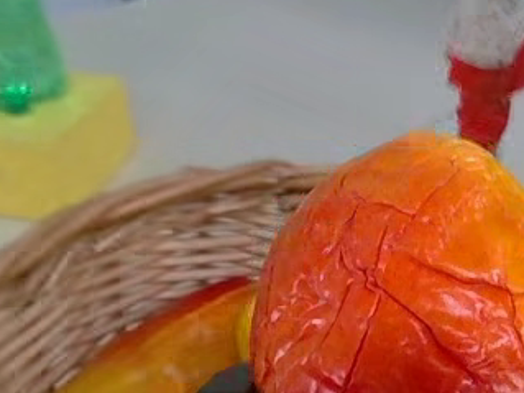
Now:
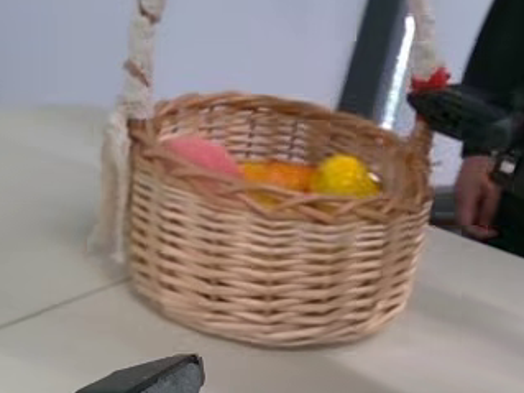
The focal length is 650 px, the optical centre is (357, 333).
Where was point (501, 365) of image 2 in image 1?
out of view
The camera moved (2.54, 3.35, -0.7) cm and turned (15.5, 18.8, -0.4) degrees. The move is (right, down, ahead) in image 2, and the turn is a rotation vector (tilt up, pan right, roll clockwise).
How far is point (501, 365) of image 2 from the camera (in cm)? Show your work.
Same point in image 1: out of view, so can't triangulate
Depth by eye ≈ 45.4 cm
